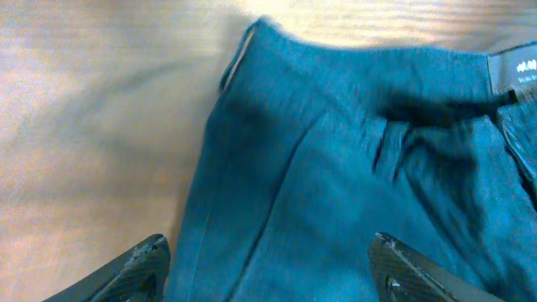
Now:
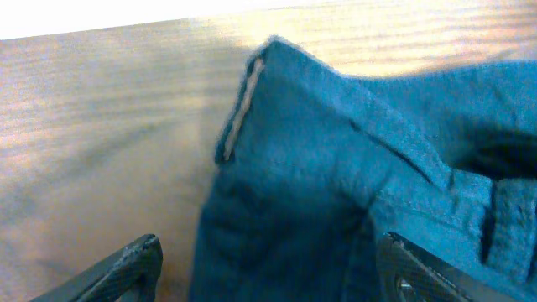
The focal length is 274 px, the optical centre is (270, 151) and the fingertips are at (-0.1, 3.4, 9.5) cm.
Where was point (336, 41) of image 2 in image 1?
[313, 17]
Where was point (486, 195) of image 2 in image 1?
[380, 131]
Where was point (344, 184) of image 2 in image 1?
[294, 114]
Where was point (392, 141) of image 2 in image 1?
[326, 91]
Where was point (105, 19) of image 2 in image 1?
out of view
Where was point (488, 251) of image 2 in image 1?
[376, 165]
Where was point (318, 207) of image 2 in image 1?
[277, 126]
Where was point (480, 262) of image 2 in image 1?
[372, 172]
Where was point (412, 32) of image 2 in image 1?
[371, 16]
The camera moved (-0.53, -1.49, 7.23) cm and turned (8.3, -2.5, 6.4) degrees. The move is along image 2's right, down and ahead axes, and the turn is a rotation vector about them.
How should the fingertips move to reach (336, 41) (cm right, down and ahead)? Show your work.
Same point in image 1: (313, 17)
Lens distortion: small
Without the rotation = (313, 17) rotated by (-8.3, 2.5, -6.4) degrees = (310, 58)
Shift in x = 310 - 336 = -26 px
Pixels from centre = 310 - 270 = 40 px
Depth = (focal length × move right - pixels from centre × move ahead) / shift = (274 × (-0.53) - 40 × 7.23) / (-26) = (-145.22 - 289.2) / (-26) = -434.42 / (-26) = 16.7 cm
Right of the camera = (x - centre x) × depth / focal length = (336 - 270) × 16.7 / 274 = 4.0 cm
Down from the camera = (y - centre y) × depth / focal length = (41 - 151) × 16.7 / 274 = -6.7 cm
From the fingertips = (right, down, depth) - fingertips = (4.0, -6.7, 16.7) - (-0.1, 3.4, 9.5) = (4.1, -10.1, 7.2) cm
If I closed now, would that point be between the fingertips? no
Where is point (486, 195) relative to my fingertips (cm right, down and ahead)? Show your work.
Same point in image 1: (380, 131)
Lens distortion: small
Without the rotation = (380, 131) rotated by (-8.3, 2.5, -6.4) degrees = (393, 158)
Shift in x = 393 - 486 = -93 px
Pixels from centre = 393 - 270 = 123 px
Depth = (focal length × move right - pixels from centre × move ahead) / shift = (274 × (-0.53) - 123 × 7.23) / (-93) = (-145.22 - 889.29) / (-93) = -1034.51 / (-93) = 11.1 cm
Right of the camera ≈ 8.9 cm
Down from the camera ≈ 1.8 cm
From the fingertips = (right, down, depth) - fingertips = (8.9, 1.8, 11.1) - (-0.1, 3.4, 9.5) = (9.0, -1.6, 1.6) cm
If I closed now, would that point be between the fingertips? no
